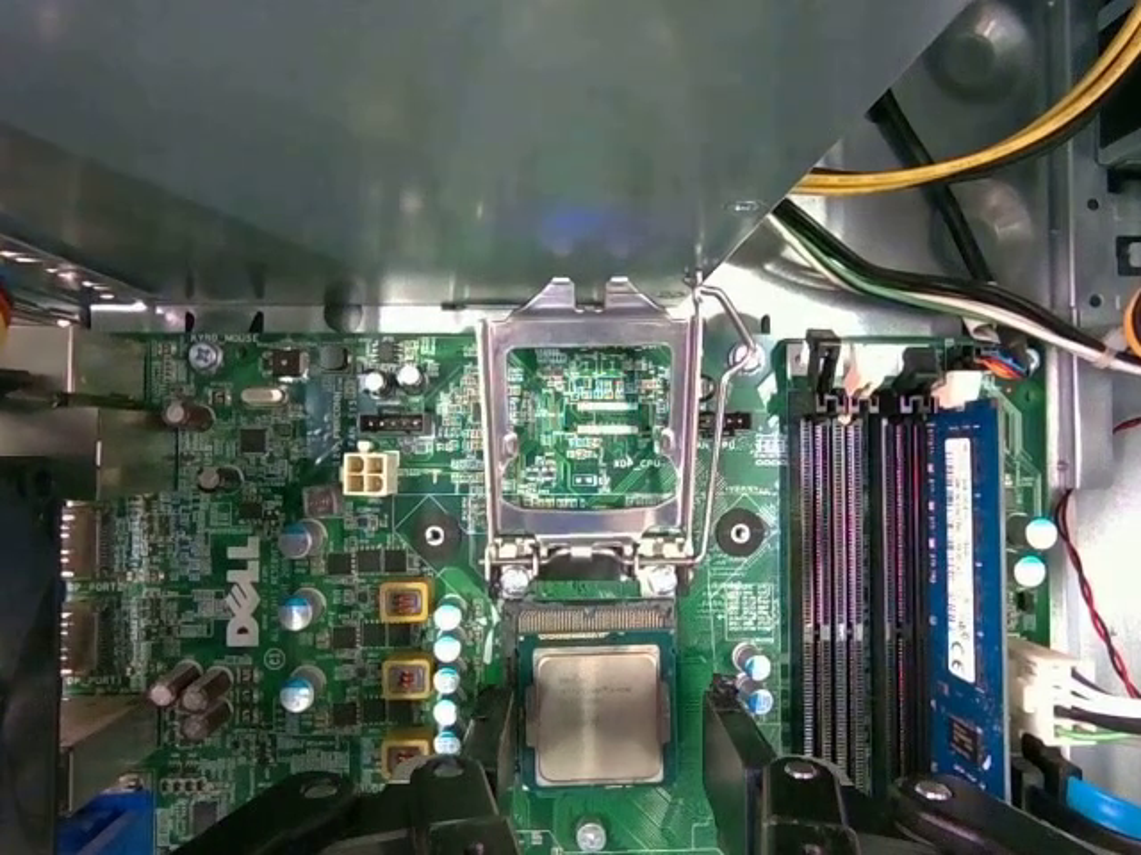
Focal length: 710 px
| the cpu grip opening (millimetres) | 30 |
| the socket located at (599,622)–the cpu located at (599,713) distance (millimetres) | 21 |
